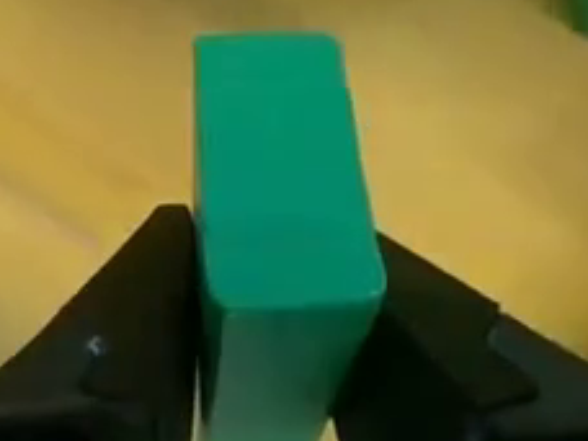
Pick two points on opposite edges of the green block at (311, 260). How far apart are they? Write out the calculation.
True size ≈ 1.5 cm
Endpoints: (202, 262), (380, 260)
Size in the image = √((380 − 202)² + (262 − 260)²) = 178 px
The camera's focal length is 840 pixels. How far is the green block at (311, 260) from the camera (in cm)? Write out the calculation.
Depth = focal length × true size / size in the image = 840 × 1.5 / 178 = 7.1 cm
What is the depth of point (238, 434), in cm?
9.1
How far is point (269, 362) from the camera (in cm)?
7.8
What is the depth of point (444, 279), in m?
0.084
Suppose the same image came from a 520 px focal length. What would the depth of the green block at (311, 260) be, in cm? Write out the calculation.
Depth = focal length × true size / size in the image = 520 × 1.5 / 178 = 4.4 cm
